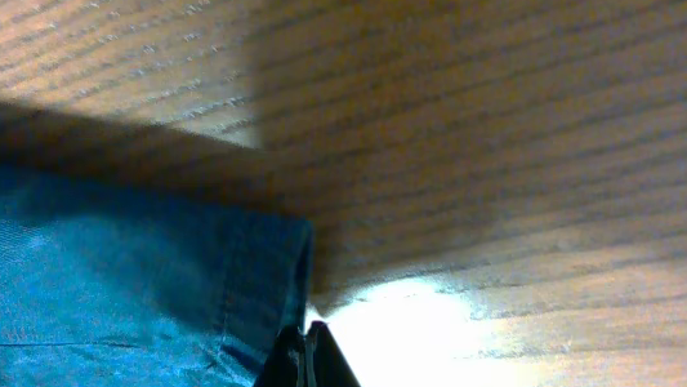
[request] The gripper needs to line up with the navy fabric at (97, 299); what side-to-side move does that take (cm)?
[reply] From here, 5.1 cm to the left.
[request] How far off is the navy fabric at (97, 299) from whoever took this picture (cm)?
[reply] It's about 10.4 cm away.
